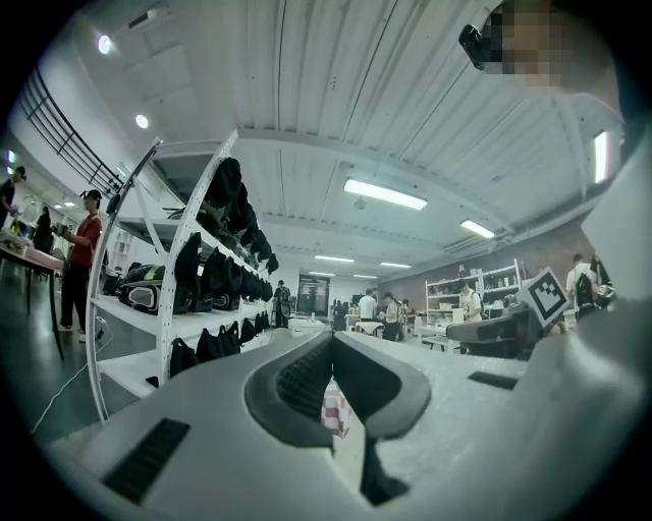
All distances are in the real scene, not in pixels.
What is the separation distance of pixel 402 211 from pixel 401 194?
3.348 feet

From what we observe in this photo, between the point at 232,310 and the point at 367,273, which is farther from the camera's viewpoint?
the point at 367,273

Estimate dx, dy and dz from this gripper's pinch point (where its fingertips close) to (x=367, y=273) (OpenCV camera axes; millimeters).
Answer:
(1334, 493, 5035)

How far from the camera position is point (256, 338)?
173.5 centimetres

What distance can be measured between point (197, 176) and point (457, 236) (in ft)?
15.918

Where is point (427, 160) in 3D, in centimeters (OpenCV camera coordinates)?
(124.8, -122.6, 154.0)

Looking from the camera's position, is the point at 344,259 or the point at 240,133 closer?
the point at 240,133

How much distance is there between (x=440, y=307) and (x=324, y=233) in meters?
4.094

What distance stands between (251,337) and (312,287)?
413.8 cm

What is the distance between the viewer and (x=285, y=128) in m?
1.353

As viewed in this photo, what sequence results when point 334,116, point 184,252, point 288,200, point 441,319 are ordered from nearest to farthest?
point 184,252
point 334,116
point 288,200
point 441,319

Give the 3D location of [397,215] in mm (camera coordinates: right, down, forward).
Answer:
(1372, -833, 2812)

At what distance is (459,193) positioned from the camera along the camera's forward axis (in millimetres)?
1766

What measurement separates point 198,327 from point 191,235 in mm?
414

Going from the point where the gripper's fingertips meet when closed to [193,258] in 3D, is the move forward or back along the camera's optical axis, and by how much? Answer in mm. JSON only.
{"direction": "forward", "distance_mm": 334}

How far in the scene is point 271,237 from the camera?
423.6 centimetres

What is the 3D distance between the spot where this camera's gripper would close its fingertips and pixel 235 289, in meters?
0.922

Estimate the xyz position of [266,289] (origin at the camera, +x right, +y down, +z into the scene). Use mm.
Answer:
(-759, 397, 1789)

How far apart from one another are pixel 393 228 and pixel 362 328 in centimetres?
237.0

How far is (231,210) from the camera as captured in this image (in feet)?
2.306

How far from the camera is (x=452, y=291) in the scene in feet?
11.922

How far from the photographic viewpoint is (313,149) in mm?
1421

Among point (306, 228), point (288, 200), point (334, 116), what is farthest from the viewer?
point (306, 228)

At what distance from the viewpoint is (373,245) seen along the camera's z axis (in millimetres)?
4276

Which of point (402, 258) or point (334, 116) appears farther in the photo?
point (402, 258)

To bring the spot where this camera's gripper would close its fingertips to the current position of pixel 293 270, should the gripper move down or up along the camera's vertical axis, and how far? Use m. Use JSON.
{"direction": "down", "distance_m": 0.381}

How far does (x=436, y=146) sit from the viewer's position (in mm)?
1322
